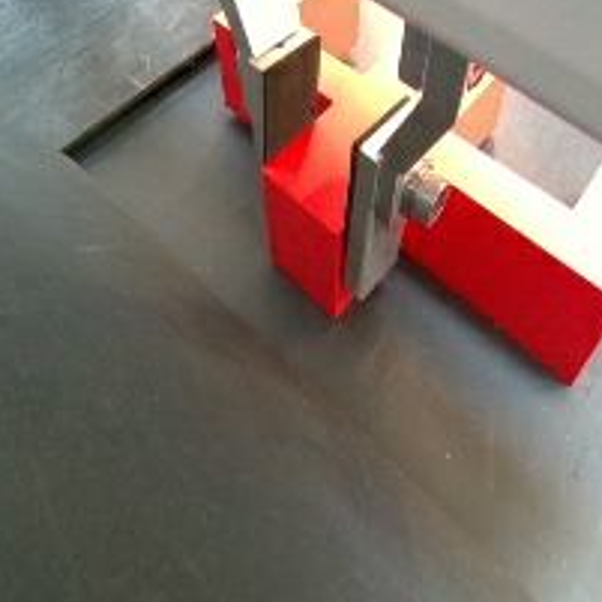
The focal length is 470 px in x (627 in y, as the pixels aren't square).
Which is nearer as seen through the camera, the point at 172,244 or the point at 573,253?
the point at 573,253

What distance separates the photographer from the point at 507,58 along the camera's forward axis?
0.197 feet

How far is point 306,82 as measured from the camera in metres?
0.142

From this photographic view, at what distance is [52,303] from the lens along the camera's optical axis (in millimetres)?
83

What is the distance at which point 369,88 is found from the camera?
16.1cm

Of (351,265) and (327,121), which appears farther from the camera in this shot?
(327,121)

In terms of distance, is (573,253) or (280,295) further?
(280,295)

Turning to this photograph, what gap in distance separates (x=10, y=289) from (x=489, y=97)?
0.524 ft

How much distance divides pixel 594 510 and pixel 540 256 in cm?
5.1

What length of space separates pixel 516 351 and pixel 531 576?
50 millimetres

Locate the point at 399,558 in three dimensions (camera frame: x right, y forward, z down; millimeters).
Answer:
(17, 81, 34)

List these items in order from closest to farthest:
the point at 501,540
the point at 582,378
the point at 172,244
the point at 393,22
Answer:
the point at 501,540, the point at 582,378, the point at 172,244, the point at 393,22

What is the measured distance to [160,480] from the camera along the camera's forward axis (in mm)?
62

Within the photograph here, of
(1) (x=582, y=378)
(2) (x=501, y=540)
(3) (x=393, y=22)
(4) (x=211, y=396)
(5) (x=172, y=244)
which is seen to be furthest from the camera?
(3) (x=393, y=22)

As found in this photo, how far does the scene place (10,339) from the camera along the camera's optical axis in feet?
0.220

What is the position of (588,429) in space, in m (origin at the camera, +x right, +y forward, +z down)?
(0.079, 0.129, 0.027)

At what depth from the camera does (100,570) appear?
46mm

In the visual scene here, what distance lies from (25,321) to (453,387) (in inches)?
4.32

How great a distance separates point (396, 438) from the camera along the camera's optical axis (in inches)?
5.08

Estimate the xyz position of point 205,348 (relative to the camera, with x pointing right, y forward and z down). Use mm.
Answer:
(-22, 106, 8)

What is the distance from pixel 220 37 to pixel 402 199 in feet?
0.353

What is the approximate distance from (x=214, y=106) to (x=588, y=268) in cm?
15.5

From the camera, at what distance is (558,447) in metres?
0.127
